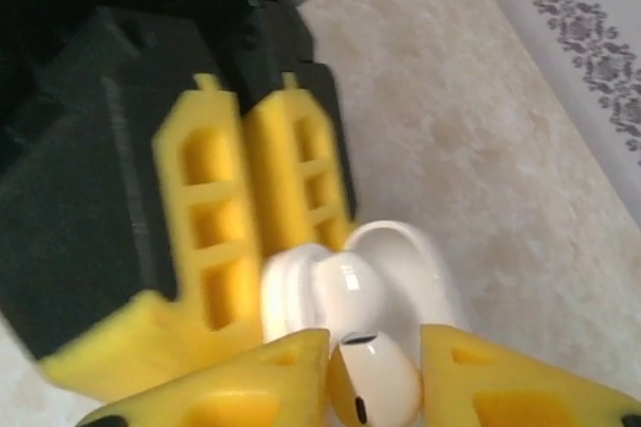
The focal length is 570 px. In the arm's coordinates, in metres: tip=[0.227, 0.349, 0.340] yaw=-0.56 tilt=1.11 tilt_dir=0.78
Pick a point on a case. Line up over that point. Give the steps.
Case: pixel (308, 287)
Where the gripper would land: (376, 356)
Gap right in the image ≈ -0.012 m
Gap up in the image ≈ 0.010 m
Image right, in the arm's axes = (cos(yaw), sin(yaw)) = (cos(-0.56), sin(-0.56)) = (0.847, -0.531)
Image up, in the arm's axes = (-sin(yaw), cos(yaw)) = (0.531, 0.847)
Move = gap right * image right + gap up * image up = -0.012 * (0.847, -0.531) + 0.010 * (0.531, 0.847) = (-0.005, 0.015) m
Target = tip + move = (0.227, 0.349) + (-0.005, 0.015) = (0.222, 0.364) m
Length of the move = sqrt((-0.005)^2 + 0.015^2) = 0.016 m
Lined up to begin with (within 0.02 m)? 0.016 < 0.02, so yes
